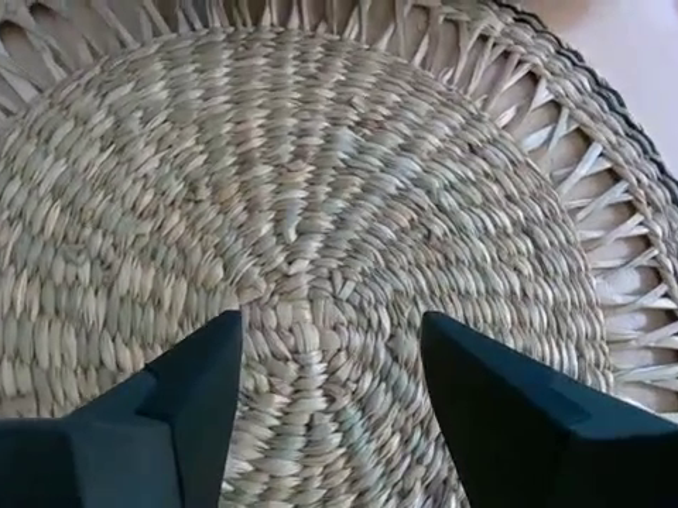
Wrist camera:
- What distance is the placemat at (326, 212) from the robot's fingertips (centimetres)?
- Something like 7.1 centimetres.
